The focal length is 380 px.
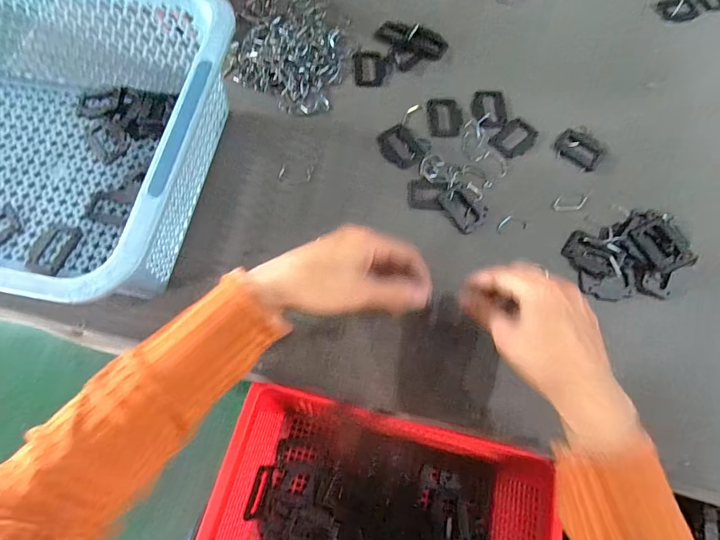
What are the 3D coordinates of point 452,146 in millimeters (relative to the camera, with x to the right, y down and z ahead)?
(105, -140, 435)

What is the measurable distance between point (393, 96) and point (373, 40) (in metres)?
0.092

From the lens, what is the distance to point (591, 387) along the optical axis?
0.243 m

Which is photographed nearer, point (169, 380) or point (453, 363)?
point (169, 380)

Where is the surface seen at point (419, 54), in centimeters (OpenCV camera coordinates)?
(7.5, -27.1, 48.2)

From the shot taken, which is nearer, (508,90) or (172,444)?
(172,444)

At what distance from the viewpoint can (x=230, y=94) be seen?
457mm

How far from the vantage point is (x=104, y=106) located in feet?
1.466

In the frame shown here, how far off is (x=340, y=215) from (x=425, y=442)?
0.241m

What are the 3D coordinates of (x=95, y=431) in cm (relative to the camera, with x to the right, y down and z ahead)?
(-16.0, 9.8, 23.3)

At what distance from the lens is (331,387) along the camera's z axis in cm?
35.2

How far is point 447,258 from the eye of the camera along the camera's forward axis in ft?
1.268

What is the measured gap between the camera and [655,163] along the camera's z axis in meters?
0.420

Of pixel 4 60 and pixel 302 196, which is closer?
pixel 302 196

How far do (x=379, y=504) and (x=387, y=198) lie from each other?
329 mm

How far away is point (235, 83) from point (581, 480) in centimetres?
51.2

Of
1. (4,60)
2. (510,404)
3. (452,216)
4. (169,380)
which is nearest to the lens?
(169,380)

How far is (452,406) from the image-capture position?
0.344m

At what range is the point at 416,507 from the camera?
0.418 m

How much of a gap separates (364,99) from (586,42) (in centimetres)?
30.8

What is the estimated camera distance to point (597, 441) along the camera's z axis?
23.3 centimetres

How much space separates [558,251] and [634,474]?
22.0 centimetres

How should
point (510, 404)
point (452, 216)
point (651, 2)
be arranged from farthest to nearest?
point (651, 2) > point (452, 216) > point (510, 404)
